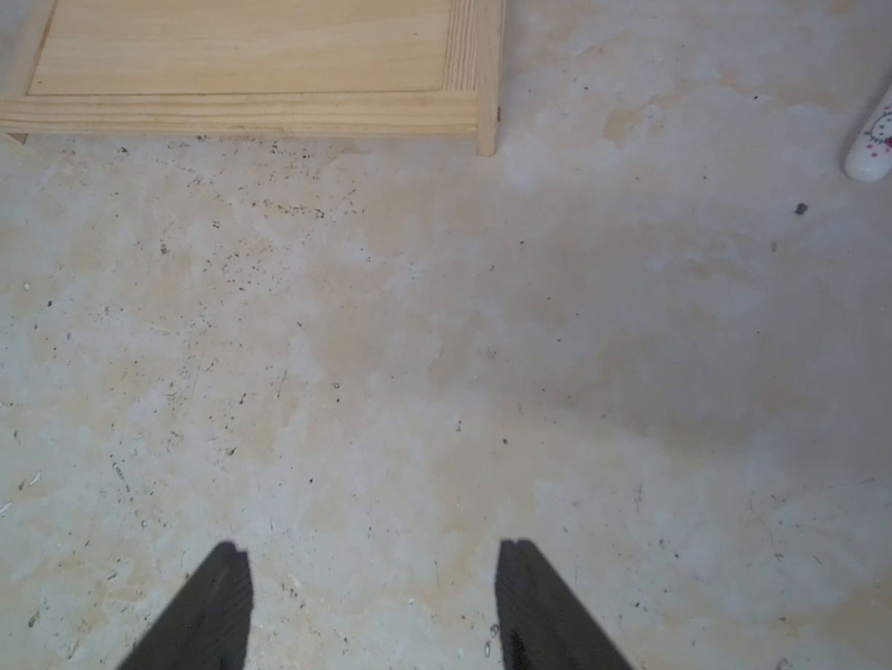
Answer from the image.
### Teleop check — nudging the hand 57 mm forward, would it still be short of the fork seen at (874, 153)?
Yep

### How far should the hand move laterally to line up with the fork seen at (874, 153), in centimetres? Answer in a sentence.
The sideways correction needed to align the end effector with the fork seen at (874, 153) is 20.4 cm to the right.

